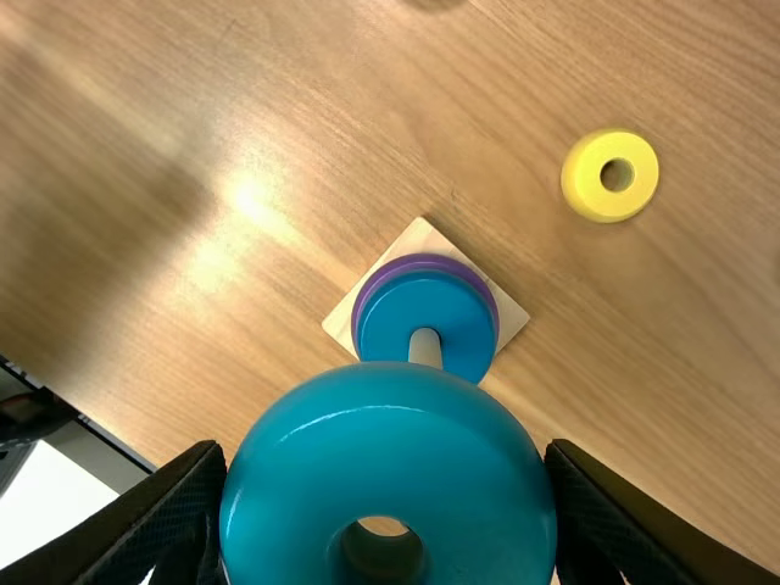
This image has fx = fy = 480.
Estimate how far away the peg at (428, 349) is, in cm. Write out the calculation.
Actual span ≈ 1.3 cm
Edge pixels: (410, 349), (440, 349)
Span in pixels = 440 − 410 = 30 px
Distance from the camera = focal length × actual span ÷ span in pixels = 480 × 1.3 ÷ 30 = 20.8 cm
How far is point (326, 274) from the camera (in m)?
0.283
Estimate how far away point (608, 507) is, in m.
0.067
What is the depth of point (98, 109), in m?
0.273
